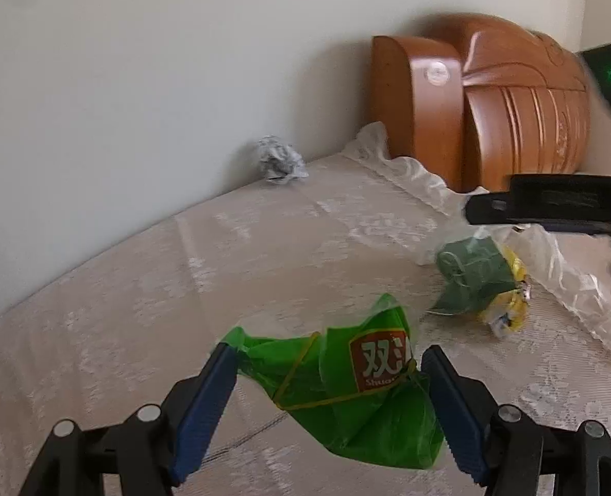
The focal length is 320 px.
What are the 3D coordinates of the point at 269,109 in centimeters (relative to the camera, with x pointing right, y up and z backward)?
(-5.0, 18.7, -39.7)

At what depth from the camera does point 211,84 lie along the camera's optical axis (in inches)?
13.36

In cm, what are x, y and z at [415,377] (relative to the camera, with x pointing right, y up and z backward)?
(3.6, -4.2, -9.3)

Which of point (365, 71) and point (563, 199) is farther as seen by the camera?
point (365, 71)

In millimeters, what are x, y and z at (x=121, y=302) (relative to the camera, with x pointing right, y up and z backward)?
(-187, -51, -279)

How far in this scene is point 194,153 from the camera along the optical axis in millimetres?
374

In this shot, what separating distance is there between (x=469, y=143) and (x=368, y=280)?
358mm

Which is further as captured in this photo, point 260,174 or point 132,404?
point 260,174

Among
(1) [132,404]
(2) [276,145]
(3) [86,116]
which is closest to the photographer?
(1) [132,404]

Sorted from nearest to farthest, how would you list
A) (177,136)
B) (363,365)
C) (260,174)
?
(363,365) < (177,136) < (260,174)

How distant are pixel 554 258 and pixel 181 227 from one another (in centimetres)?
42.9

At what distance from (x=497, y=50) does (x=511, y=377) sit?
58.5cm

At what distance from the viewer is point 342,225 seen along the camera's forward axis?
34.4cm

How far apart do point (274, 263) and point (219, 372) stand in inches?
8.66

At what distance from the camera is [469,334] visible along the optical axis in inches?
8.99

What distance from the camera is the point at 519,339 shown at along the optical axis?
0.217 metres

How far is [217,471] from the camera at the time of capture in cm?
16.4

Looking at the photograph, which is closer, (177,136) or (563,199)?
(563,199)

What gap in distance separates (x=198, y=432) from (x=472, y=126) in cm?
55.1

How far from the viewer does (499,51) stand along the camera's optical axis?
447mm

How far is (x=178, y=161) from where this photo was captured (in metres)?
0.366

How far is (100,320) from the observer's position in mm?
263

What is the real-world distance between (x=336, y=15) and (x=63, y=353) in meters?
0.528
